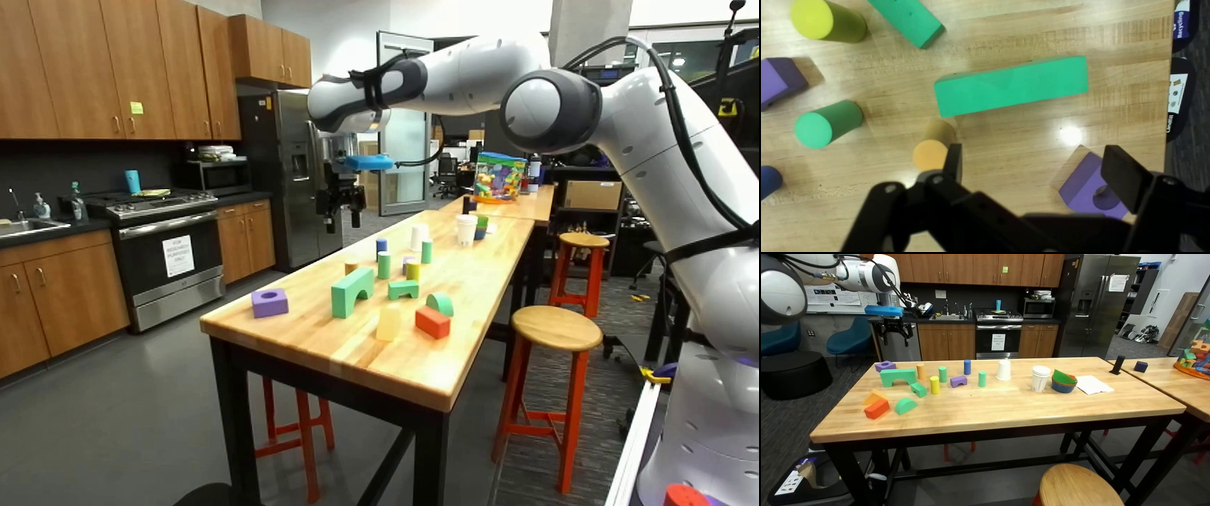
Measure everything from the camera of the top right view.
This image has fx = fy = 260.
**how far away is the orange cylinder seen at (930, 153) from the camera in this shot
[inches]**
From where the picture was taken, the orange cylinder seen at (930, 153) is about 10.4 inches away.

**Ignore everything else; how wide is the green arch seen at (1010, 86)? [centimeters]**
Width-wise, the green arch seen at (1010, 86) comes in at 3.7 centimeters.

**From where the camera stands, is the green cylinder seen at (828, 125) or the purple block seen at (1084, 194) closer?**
Of the green cylinder seen at (828, 125) and the purple block seen at (1084, 194), the shallower in depth is the green cylinder.

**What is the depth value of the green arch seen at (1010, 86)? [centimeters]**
Relative to the camera, the green arch seen at (1010, 86) sits at a depth of 25.3 centimeters.

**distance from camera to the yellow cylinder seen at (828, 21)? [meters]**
The distance between the lens and the yellow cylinder seen at (828, 21) is 0.234 meters.

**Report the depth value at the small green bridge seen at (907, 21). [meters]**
The small green bridge seen at (907, 21) lies at roughly 0.271 meters from the camera.

